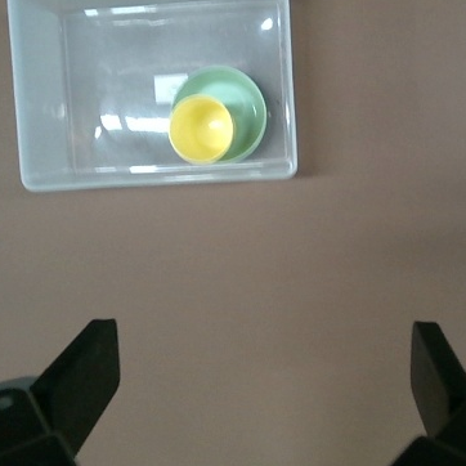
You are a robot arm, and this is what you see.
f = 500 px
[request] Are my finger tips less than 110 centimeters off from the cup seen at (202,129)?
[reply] yes
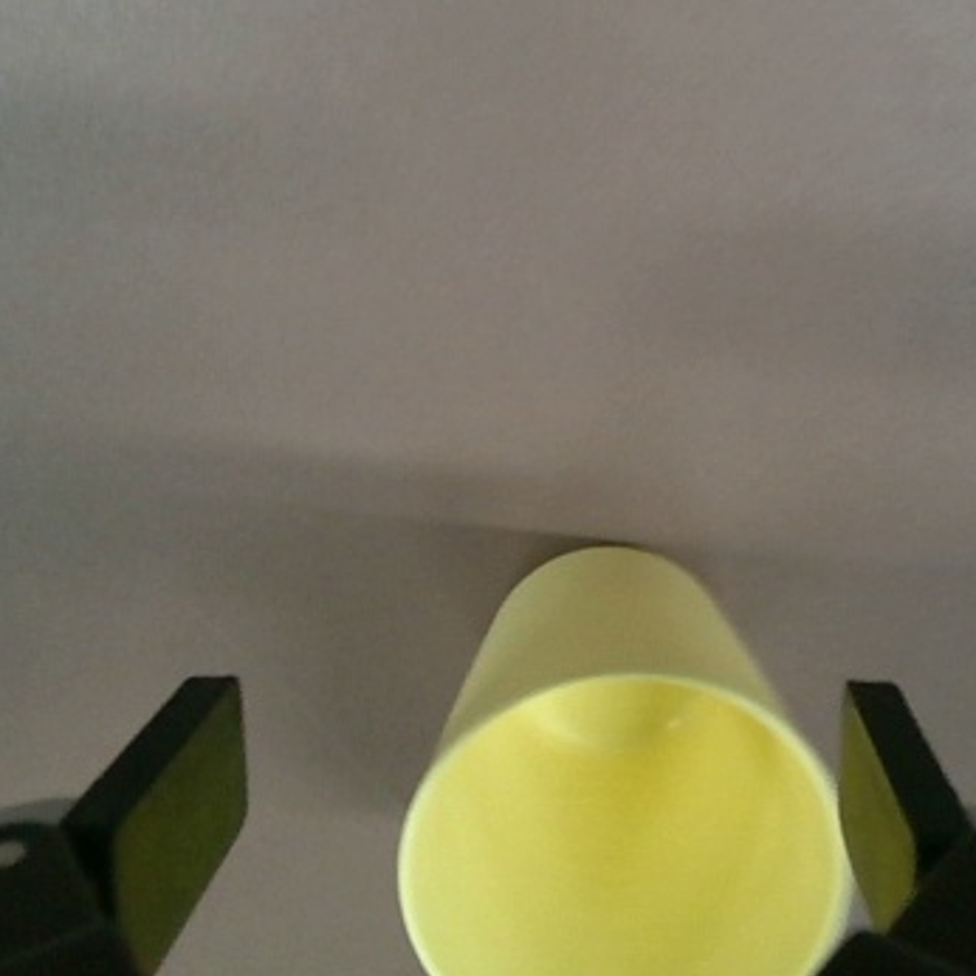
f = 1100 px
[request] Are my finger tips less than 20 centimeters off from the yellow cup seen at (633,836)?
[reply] yes
